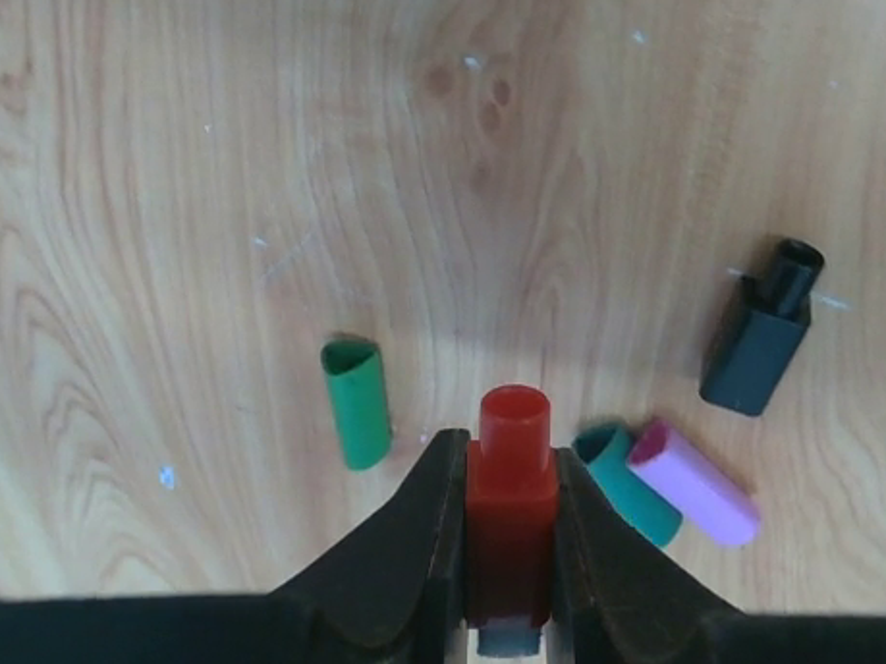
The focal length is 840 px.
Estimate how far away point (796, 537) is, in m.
0.19
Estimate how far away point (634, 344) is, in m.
0.17
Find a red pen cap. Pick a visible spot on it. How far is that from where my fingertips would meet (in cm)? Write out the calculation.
Where the fingertips would meet: at (508, 456), depth ≈ 14.9 cm
Red pen cap: at (512, 495), depth ≈ 10.6 cm
Forward = object depth - fingertip depth = 10.6 - 14.9 = -4.3 cm
Right of the fingertips ≈ 0.1 cm
Down from the fingertips ≈ 0.0 cm
Distance = √(forward² + right² + down²) = √((-4.3)² + 0.1² + 0.0²) = 4.3 cm
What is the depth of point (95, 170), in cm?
17.5
